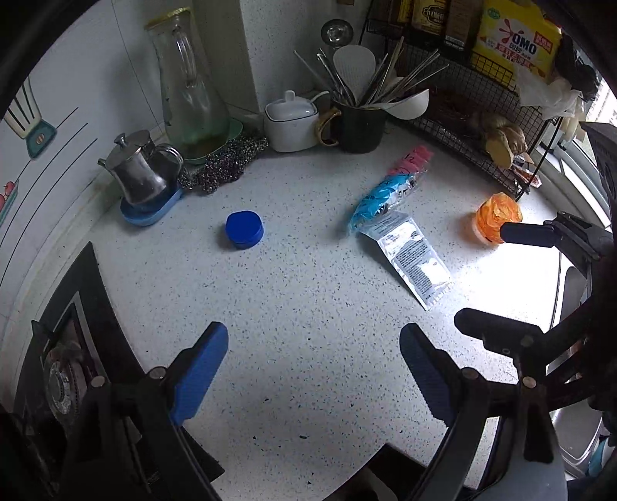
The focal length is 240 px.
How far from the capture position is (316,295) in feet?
0.789

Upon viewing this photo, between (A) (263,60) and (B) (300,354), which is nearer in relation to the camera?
(B) (300,354)

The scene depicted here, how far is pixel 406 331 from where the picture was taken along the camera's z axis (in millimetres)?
99

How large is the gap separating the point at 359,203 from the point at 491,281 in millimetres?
205

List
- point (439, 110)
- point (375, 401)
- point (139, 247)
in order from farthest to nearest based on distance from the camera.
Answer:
point (439, 110) → point (139, 247) → point (375, 401)

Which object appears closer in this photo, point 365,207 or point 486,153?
point 365,207

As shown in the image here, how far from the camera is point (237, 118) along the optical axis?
35.3 centimetres

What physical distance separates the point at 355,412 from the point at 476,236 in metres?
0.269

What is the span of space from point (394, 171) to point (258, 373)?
310 millimetres

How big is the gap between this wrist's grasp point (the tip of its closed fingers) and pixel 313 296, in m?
0.110

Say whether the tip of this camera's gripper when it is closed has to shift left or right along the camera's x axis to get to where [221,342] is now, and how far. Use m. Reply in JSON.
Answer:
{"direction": "left", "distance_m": 0.043}

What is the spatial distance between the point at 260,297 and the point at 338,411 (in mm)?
141

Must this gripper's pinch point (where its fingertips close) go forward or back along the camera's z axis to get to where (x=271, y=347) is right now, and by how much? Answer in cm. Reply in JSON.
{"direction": "forward", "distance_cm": 8.7}

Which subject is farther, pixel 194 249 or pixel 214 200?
pixel 214 200

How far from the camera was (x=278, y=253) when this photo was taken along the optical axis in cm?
26.4

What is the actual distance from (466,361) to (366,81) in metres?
0.404

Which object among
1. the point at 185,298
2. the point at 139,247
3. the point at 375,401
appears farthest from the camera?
the point at 139,247

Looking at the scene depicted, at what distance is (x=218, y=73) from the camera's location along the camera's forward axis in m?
0.292

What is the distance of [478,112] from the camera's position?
0.998 feet

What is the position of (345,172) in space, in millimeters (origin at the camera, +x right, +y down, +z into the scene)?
(48, -123, 320)

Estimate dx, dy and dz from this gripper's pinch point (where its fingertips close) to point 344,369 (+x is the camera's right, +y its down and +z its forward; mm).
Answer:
(31, 71, 76)

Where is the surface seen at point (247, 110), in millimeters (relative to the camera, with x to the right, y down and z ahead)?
(-113, -259, 342)

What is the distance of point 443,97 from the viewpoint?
31.1 centimetres

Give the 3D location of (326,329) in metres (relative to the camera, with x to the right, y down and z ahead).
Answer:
(0.014, 0.070, 0.225)

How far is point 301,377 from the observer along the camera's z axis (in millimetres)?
204

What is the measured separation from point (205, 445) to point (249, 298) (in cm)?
17.4

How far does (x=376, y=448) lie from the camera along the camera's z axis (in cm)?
16.7
